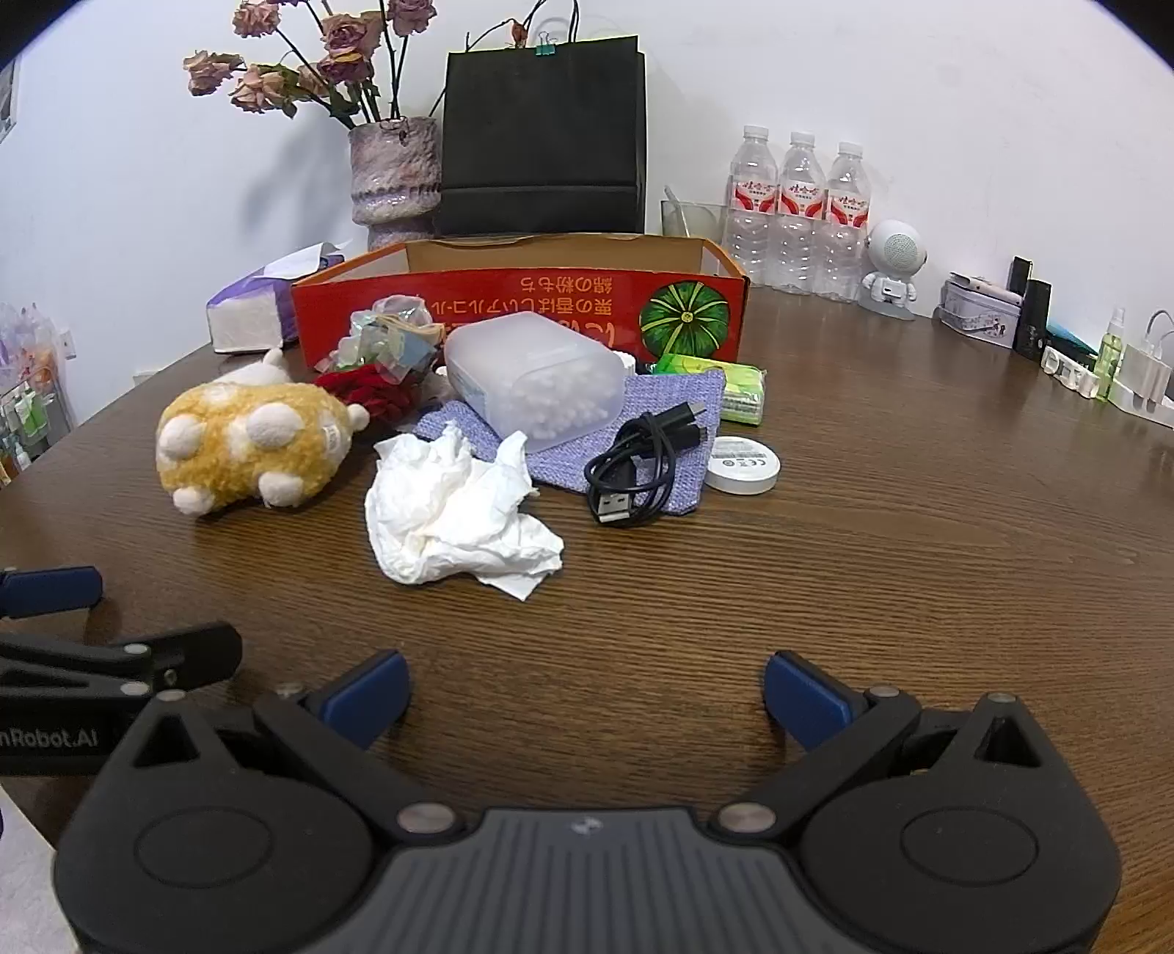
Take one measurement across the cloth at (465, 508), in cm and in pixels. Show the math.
True size: about 6.5 cm
Opposite edges: (367, 495), (536, 518)
Size in pixels = sqrt((536 - 367)^2 + (518 - 495)^2) = 171 px
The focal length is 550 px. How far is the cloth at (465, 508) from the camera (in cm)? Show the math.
Distance = focal length * true size / size in pixels = 550 * 6.5 / 171 = 20.9 cm
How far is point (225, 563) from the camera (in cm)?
19.9
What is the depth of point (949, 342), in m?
0.536
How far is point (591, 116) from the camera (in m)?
0.511
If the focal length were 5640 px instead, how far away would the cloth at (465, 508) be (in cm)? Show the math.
Distance = focal length * true size / size in pixels = 5640 * 6.5 / 171 = 214.4 cm
